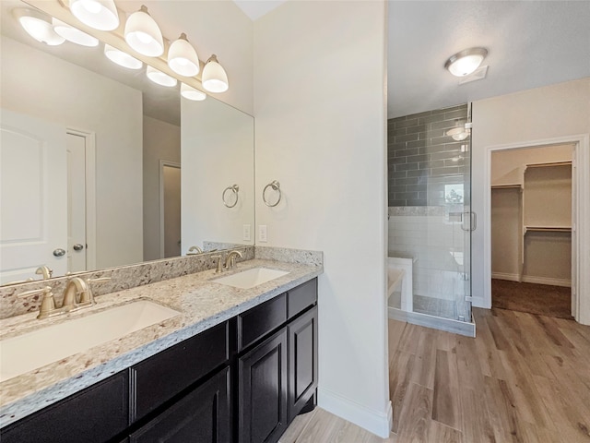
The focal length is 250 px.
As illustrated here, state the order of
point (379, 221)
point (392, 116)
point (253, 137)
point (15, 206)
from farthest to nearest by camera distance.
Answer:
point (392, 116), point (253, 137), point (379, 221), point (15, 206)

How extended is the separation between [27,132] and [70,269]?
568 millimetres

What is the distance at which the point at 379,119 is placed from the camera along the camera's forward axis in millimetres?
1413

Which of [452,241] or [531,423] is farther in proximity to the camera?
[452,241]

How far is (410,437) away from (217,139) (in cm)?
223

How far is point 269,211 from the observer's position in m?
1.87

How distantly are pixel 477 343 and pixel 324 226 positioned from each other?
2096mm

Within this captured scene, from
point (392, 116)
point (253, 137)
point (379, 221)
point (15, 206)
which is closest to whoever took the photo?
point (15, 206)

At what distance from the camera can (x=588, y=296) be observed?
8.94ft

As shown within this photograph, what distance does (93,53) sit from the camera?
44.7 inches

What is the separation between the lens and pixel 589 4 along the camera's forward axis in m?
1.57

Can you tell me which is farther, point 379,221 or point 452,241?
point 452,241

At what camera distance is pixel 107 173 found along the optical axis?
1224mm

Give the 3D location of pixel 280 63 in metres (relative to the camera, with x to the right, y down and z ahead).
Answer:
(-0.11, -1.17, 1.81)

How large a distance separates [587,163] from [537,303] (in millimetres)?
1870

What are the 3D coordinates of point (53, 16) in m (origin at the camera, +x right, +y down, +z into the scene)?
(-0.99, -0.84, 1.00)

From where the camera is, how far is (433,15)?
1.69 meters

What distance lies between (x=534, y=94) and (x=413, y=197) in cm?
190

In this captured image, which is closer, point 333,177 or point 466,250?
point 333,177

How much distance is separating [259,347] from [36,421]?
28.5 inches

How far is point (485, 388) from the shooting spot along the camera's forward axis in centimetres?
176

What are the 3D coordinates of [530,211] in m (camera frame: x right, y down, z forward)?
(4.11, -0.17, 4.28)

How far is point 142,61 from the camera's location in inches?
50.4
